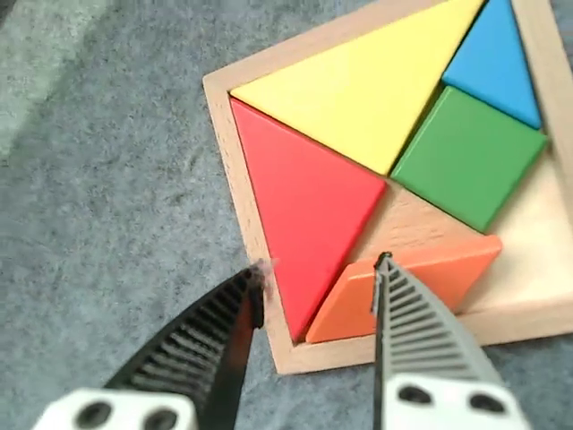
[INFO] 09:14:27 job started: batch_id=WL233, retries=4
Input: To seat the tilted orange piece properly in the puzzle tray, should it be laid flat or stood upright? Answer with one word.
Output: Flat
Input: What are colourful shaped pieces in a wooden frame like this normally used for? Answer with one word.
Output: Play
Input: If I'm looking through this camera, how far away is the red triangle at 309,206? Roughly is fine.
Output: Depth: 15 cm.
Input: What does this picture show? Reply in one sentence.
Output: A gripper is positioned over a wooden tray holding colourful geometric puzzle pieces on a grey surface.
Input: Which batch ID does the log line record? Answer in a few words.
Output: WL233
